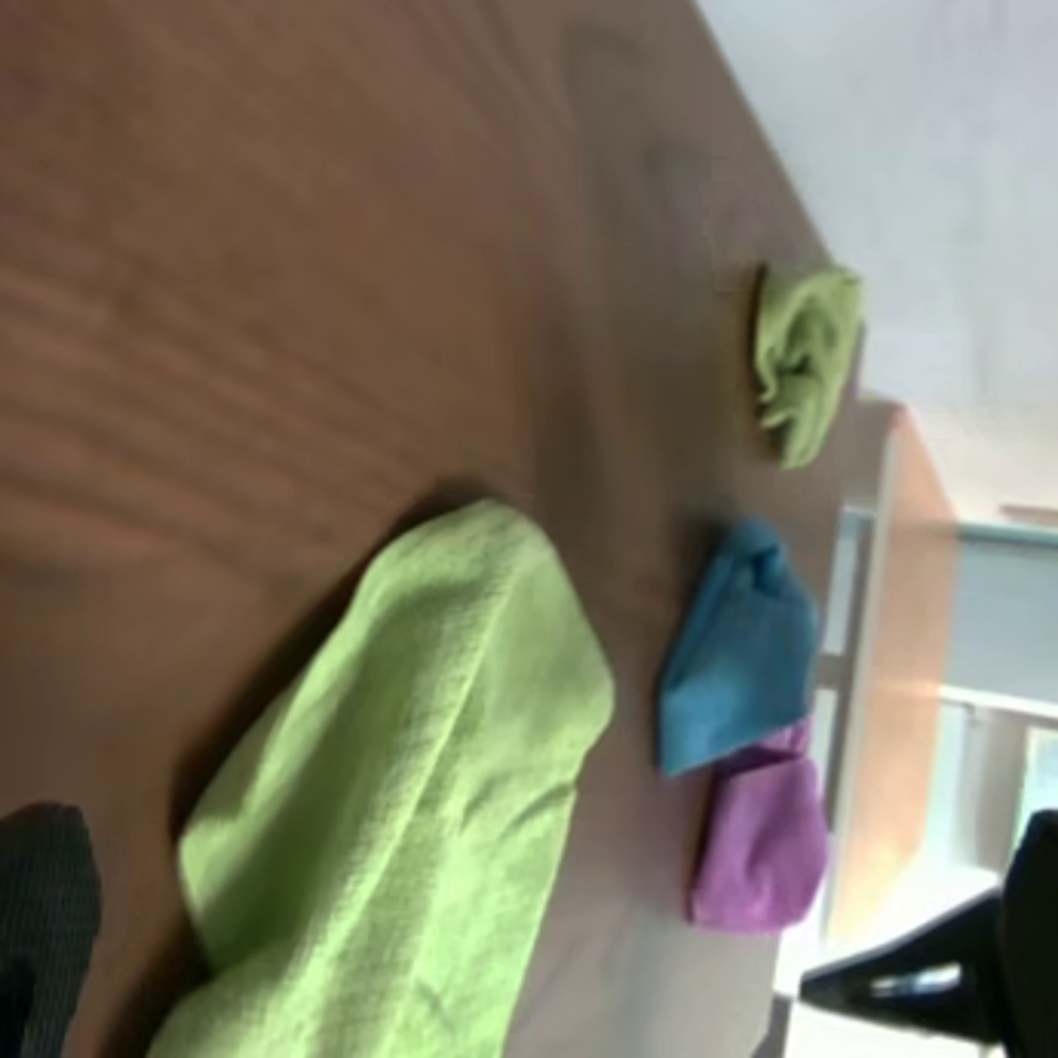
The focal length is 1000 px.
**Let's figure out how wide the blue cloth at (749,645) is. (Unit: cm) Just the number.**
8.7

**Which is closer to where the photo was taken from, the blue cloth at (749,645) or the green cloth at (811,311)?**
blue cloth

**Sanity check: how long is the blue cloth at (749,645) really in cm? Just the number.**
16.1

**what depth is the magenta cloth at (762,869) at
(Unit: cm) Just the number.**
75.2

